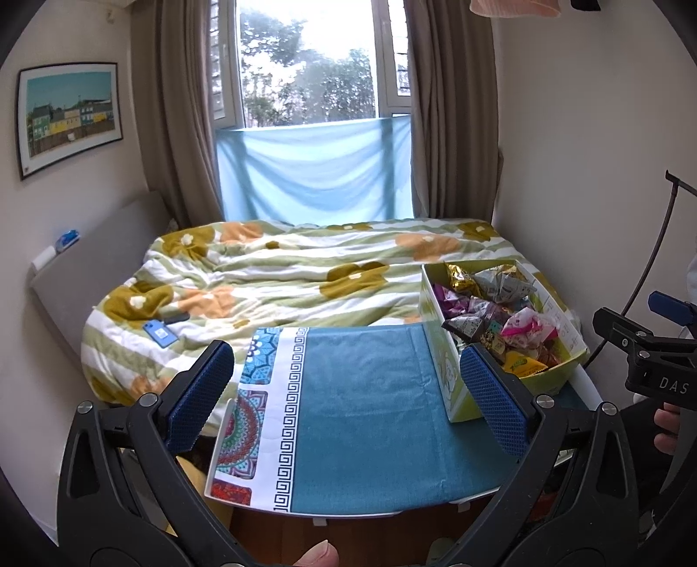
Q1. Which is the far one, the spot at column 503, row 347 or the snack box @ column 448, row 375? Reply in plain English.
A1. Seen from the camera, of the spot at column 503, row 347 and the snack box @ column 448, row 375 the further one is the snack box @ column 448, row 375.

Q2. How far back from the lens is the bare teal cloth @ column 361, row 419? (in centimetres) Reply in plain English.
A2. The camera is separated from the bare teal cloth @ column 361, row 419 by 41.0cm.

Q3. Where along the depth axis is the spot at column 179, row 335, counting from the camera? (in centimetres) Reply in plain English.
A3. From where the picture was taken, the spot at column 179, row 335 is about 82.0cm away.

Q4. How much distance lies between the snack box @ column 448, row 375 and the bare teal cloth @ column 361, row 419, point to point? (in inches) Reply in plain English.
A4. The distance from the snack box @ column 448, row 375 to the bare teal cloth @ column 361, row 419 is 6.5in.

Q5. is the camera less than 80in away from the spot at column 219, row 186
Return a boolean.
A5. True

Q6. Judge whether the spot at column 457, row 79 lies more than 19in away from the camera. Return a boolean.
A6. True

